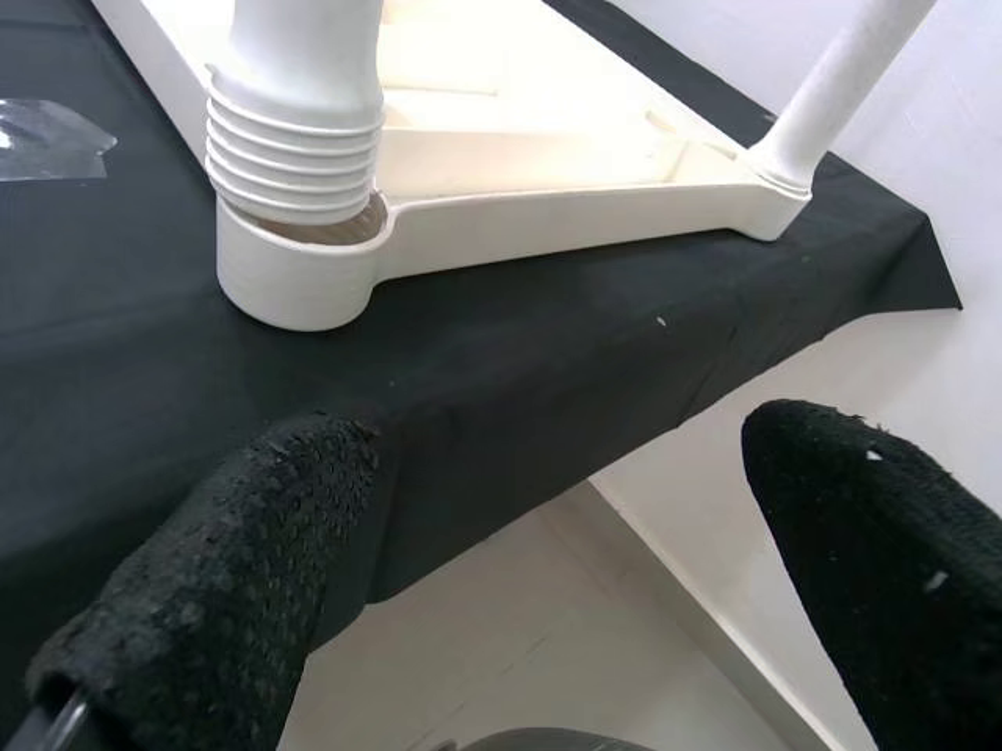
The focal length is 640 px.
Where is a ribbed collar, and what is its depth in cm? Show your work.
Position in the image: (296, 133)
Edges: (207, 113), (382, 113)
Size in the image = 382 - 207 = 175 px
Physical size ≈ 4.9 cm
Distance from the camera = focal length * physical size / size in the image = 640 * 4.9 / 175 = 17.9 cm
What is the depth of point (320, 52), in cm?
16.5
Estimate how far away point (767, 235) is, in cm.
44.8
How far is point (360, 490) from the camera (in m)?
0.095
